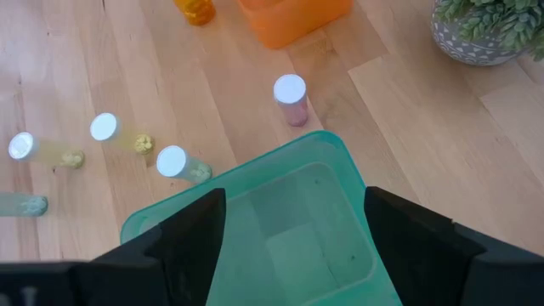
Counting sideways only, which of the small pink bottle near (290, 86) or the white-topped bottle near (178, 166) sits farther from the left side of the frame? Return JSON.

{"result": "the small pink bottle"}

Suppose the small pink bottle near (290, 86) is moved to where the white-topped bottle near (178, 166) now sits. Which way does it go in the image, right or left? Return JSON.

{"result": "left"}

